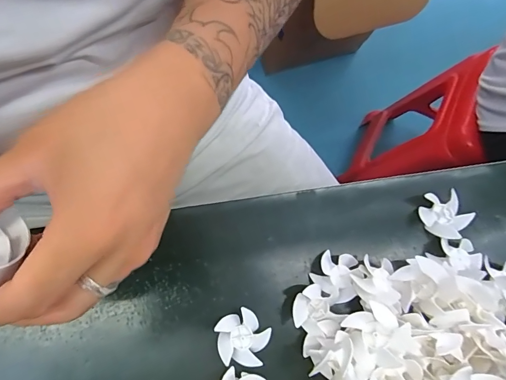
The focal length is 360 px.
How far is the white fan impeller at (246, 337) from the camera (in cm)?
28.7
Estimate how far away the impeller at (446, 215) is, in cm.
31.7
